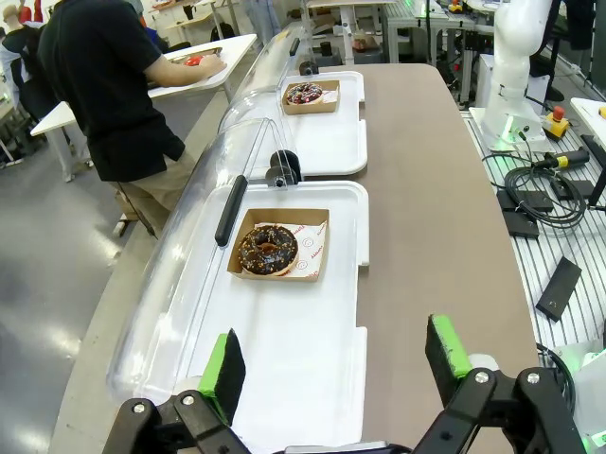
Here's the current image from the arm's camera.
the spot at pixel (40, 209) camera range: 7.8 feet
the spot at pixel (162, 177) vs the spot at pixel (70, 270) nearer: the spot at pixel (162, 177)
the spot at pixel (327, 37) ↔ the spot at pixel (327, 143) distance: 11.5 feet
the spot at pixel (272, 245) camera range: 1.7 feet
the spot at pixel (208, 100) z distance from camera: 9.8 feet
